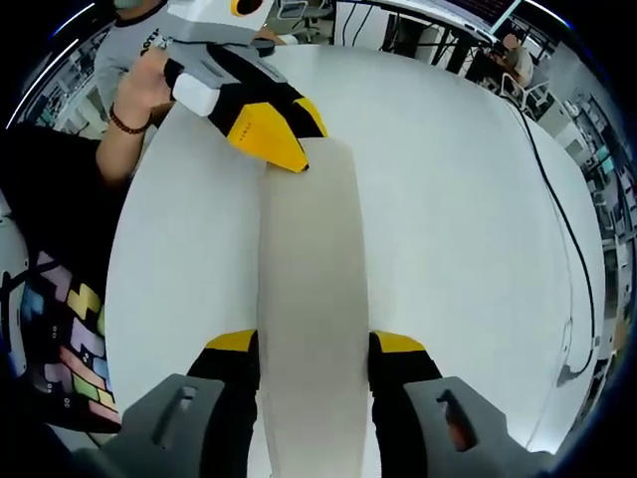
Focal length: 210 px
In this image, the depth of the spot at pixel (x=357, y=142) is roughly 0.16 meters.
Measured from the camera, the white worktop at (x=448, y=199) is 0.15 meters away.
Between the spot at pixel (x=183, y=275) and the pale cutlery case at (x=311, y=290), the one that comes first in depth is the pale cutlery case at (x=311, y=290).
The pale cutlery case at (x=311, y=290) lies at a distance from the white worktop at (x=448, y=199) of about 0.14 meters.
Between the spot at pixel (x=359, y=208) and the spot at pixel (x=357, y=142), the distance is 0.09 meters.
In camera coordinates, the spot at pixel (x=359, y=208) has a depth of 0.11 meters.
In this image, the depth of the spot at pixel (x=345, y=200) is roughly 0.11 meters.
